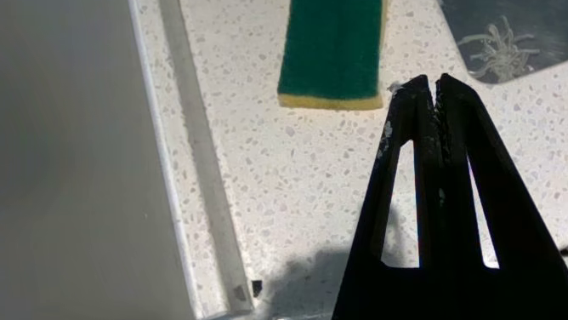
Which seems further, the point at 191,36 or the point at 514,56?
the point at 514,56

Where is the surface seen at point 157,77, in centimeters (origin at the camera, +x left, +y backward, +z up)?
(6.2, -29.3, 4.3)

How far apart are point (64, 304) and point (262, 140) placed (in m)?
0.159

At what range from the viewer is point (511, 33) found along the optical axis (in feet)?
1.816

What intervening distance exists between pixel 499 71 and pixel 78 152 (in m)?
0.451

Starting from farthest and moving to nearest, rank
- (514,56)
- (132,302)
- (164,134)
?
(514,56) → (164,134) → (132,302)

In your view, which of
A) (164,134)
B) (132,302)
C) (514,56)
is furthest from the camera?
(514,56)

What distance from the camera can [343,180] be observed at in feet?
0.994

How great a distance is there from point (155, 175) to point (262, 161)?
0.069 meters

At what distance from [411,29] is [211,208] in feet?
0.511

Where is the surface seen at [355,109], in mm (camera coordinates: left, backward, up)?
(-41, -312, 29)

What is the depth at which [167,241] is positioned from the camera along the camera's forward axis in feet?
0.831

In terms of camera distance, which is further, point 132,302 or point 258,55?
point 258,55

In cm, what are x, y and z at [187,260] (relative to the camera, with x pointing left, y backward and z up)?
(4.1, -26.0, -4.3)

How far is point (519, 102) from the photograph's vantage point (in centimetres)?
29.9

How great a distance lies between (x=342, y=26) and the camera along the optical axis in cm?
30.7

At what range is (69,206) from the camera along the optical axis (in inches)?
7.62

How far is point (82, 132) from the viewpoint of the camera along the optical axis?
0.216 m

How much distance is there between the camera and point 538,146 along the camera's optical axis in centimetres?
28.9

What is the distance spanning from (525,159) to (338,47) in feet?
0.399

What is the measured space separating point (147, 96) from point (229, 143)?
0.179 feet

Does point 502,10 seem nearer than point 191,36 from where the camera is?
No

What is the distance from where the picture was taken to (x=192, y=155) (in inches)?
11.20
